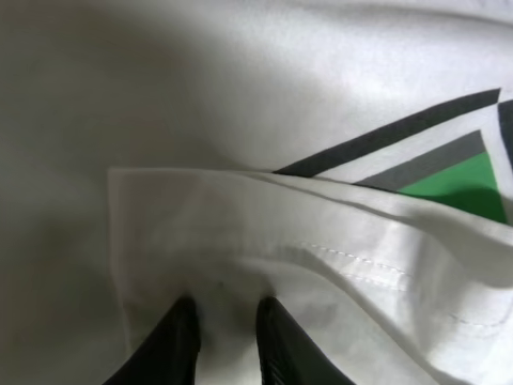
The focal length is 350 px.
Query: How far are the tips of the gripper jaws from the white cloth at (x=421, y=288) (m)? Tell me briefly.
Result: Around 0.058 m to the white cloth at (x=421, y=288).
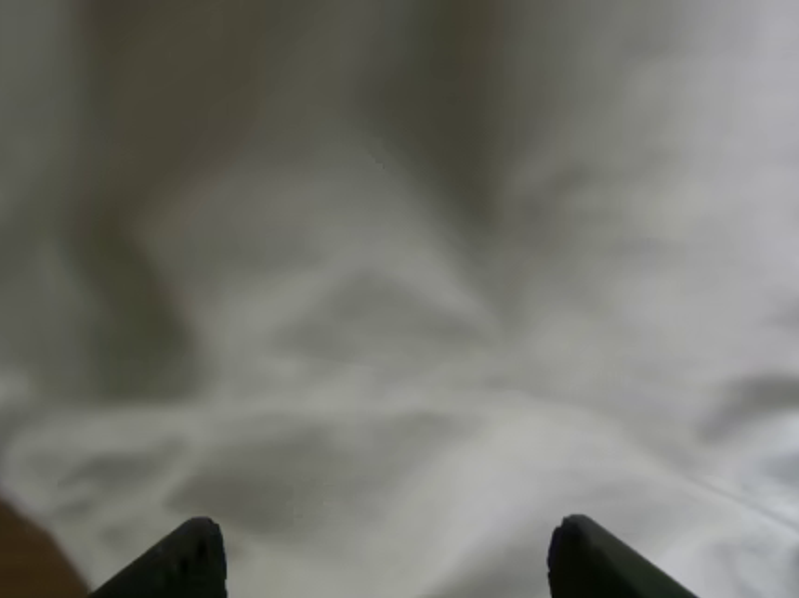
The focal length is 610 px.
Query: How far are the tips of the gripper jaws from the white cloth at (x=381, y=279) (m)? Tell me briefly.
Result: Around 0.049 m to the white cloth at (x=381, y=279).
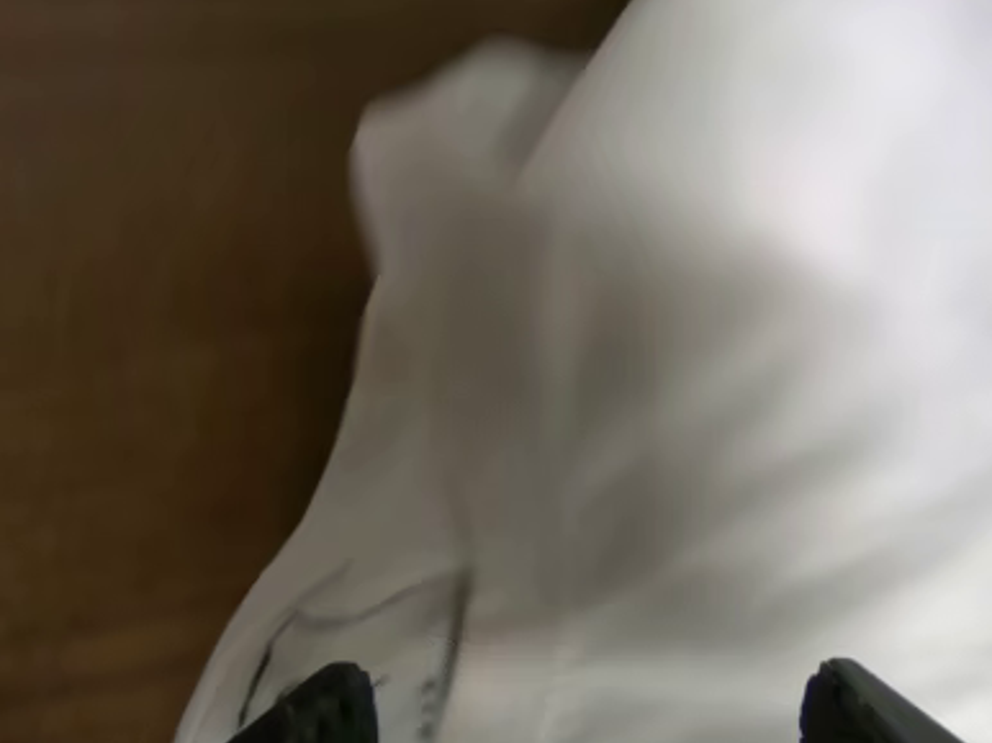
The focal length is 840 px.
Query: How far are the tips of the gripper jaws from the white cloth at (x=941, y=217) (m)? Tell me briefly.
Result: Around 0.123 m to the white cloth at (x=941, y=217).
